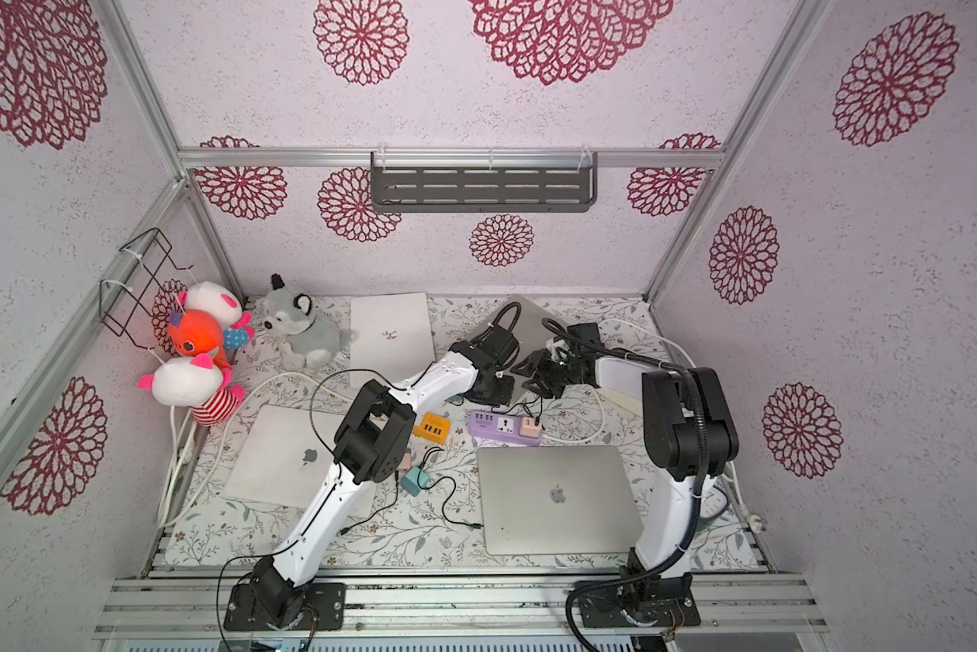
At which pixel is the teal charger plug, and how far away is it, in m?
(416, 480), 0.866 m
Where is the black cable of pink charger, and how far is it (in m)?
(397, 477), 0.894 m
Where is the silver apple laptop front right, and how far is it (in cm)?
(536, 500), 86.5 cm
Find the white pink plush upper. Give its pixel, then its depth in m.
(214, 299), 0.956 m
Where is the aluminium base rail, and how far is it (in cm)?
(132, 606), 77.0 cm
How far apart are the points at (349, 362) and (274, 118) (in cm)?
56.1
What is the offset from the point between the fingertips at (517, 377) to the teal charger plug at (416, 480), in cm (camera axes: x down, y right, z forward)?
19.2, -23.5, -16.5
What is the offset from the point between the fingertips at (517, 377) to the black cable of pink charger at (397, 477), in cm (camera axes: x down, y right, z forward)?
19.3, -27.6, -13.7
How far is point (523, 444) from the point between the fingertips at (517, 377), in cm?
16.3
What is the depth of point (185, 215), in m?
1.019
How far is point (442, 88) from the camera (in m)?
0.853
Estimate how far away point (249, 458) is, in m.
0.930
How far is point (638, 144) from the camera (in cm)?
94.3
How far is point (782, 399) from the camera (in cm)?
83.6
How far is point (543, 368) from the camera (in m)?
0.934
